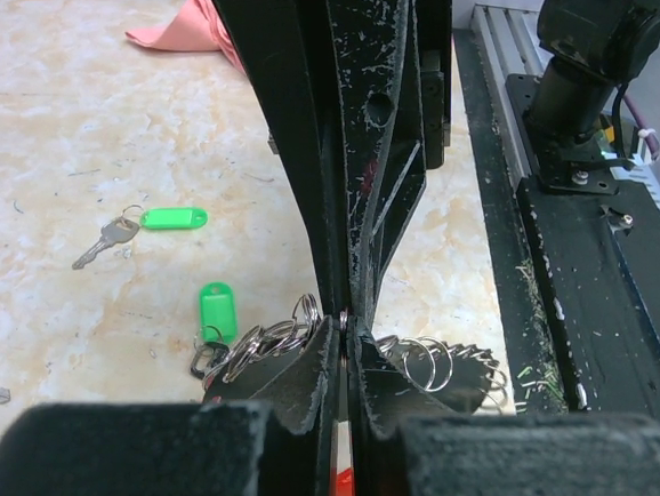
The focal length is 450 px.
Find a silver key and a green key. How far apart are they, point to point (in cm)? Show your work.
Silver key: pixel (121, 230), depth ≈ 32.7 cm
Green key: pixel (159, 218), depth ≈ 33.1 cm
Offset in the image plane ≈ 2.8 cm
Depth offset = 33.1 − 32.7 = 0.4 cm
Straight-line distance = √(offset in the image plane² + depth offset²) = √(2.8² + 0.4²) = 2.8 cm
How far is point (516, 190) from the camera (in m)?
0.409
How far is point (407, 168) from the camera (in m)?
0.171
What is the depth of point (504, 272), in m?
0.352
